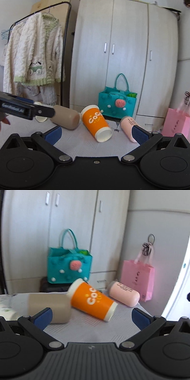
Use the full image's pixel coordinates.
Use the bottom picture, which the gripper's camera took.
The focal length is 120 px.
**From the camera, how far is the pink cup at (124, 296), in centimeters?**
41.7 cm

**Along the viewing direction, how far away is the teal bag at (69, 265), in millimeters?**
758 mm

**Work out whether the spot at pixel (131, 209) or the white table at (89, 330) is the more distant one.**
the spot at pixel (131, 209)

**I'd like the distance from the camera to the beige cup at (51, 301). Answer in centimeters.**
27.9 cm

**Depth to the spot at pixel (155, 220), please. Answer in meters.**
0.775 m

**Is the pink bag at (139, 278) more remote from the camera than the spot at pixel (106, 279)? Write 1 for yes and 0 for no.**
0

